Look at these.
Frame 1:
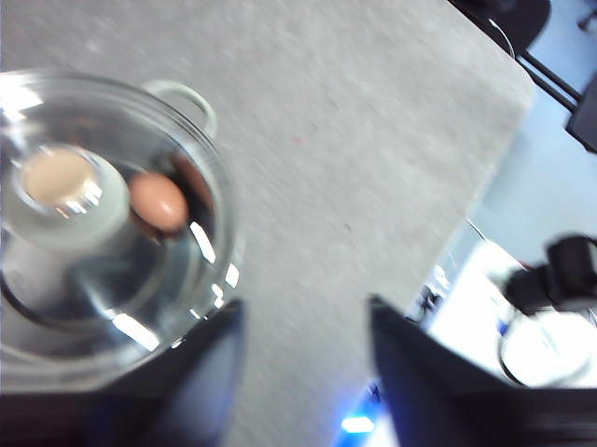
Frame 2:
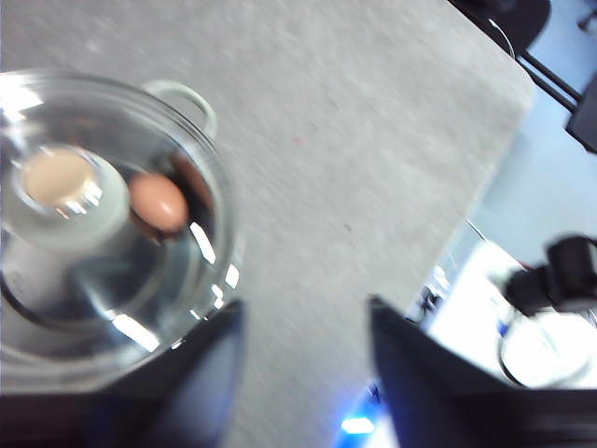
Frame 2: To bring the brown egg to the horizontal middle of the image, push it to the right.
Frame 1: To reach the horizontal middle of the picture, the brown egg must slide right.
